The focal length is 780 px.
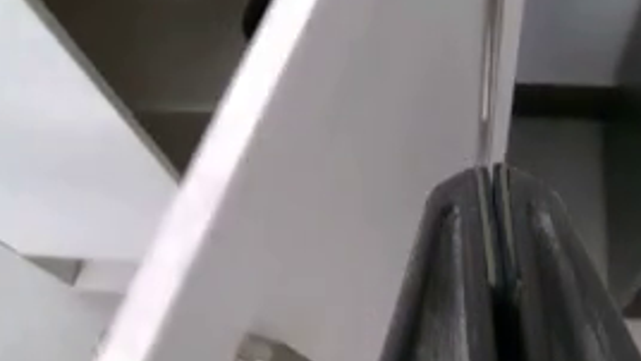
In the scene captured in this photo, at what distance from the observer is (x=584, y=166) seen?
45.10 inches

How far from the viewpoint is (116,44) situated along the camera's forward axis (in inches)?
31.88

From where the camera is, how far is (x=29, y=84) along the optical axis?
60.6 cm

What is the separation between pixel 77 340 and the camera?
1.144m

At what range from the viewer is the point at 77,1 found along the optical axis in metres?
0.831

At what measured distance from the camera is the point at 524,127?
3.879ft

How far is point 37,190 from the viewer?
31.51 inches

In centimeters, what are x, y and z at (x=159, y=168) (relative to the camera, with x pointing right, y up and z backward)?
(-13.8, 1.0, -72.4)

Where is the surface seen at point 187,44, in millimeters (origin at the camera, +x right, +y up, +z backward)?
(-123, 130, -795)

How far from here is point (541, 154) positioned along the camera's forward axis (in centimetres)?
116.9

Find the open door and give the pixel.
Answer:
[321, 168]
